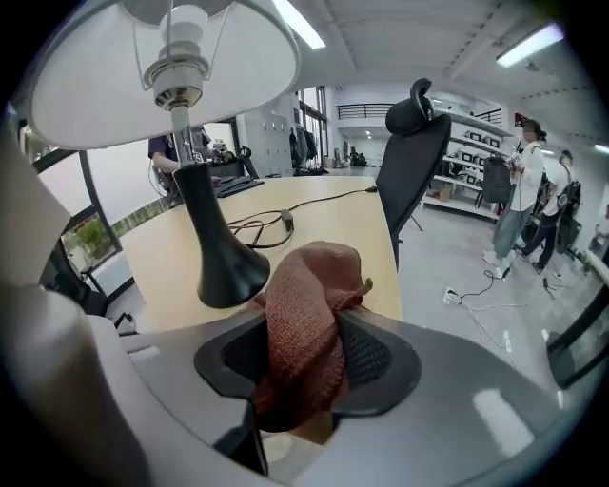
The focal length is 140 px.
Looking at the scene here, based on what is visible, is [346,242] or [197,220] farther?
[346,242]

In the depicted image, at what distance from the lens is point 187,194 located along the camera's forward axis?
0.334ft

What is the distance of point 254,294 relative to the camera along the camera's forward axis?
148 millimetres

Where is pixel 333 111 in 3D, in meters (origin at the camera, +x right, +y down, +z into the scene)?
(0.950, -4.547, 4.020)

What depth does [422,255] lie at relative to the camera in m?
1.26

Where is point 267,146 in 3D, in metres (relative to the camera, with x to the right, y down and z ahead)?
(-0.722, -1.752, 2.364)

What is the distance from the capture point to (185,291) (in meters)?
0.15

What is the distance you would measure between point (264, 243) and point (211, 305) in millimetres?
132

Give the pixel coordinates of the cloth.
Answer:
(313, 277)

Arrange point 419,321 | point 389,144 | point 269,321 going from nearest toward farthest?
point 269,321, point 389,144, point 419,321

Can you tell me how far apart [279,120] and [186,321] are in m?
3.43

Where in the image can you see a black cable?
(284, 214)

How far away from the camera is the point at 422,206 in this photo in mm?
2270

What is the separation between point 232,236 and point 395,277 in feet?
0.63

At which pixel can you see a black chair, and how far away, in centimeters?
[415, 161], 33.7 centimeters

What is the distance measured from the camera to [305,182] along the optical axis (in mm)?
750

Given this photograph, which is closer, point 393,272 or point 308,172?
point 393,272

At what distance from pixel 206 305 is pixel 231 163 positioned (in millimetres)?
2164

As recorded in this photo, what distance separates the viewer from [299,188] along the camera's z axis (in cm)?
60.4

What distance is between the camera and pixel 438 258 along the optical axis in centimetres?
118.8
